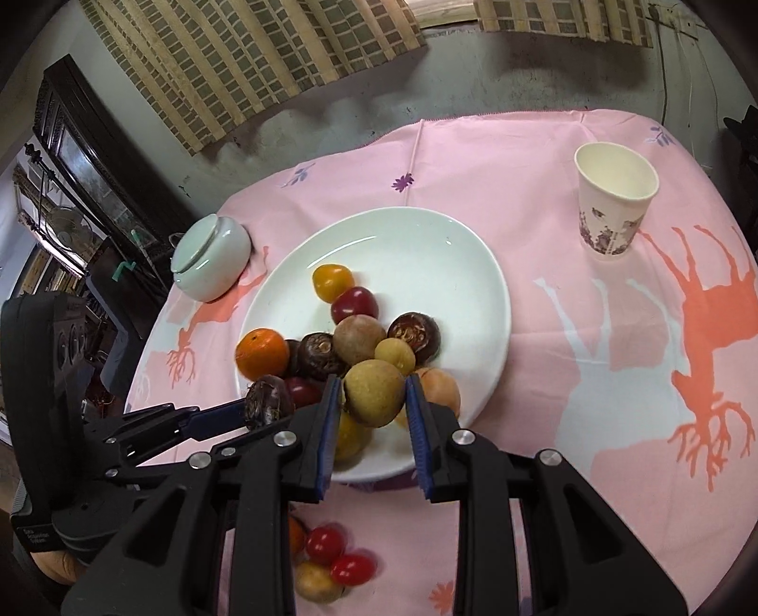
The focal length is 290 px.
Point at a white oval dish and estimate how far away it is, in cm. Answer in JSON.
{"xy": [422, 261], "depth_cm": 26.5}
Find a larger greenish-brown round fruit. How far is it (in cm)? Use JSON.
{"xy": [374, 385], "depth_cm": 11.3}
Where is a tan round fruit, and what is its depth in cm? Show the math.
Pixel: (396, 351)
Edges: (378, 343), (415, 365)
Size in the image = sqrt((415 - 378)^2 + (365 - 343)^2) = 43 px
True size: about 2.8 cm
Distance = focal length * true size / size in the image = 290 * 2.8 / 43 = 18.9 cm
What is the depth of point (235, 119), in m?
0.73
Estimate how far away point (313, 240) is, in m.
0.31
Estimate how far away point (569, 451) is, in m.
0.15
